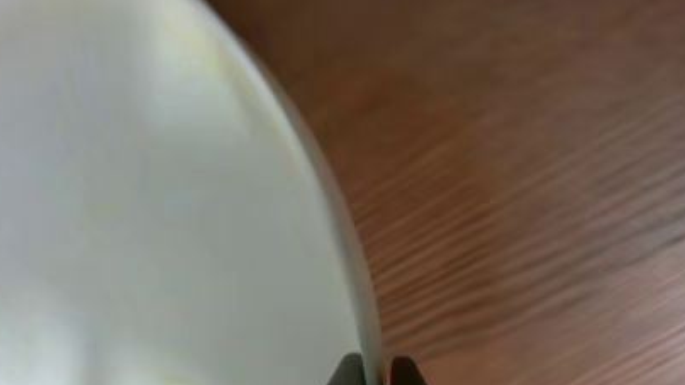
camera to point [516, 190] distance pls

Looks like 16 cm.

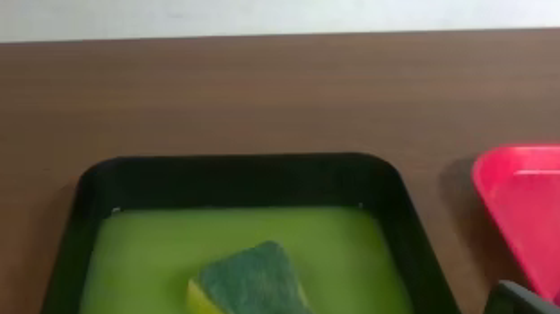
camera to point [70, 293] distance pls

Looks like 30 cm.

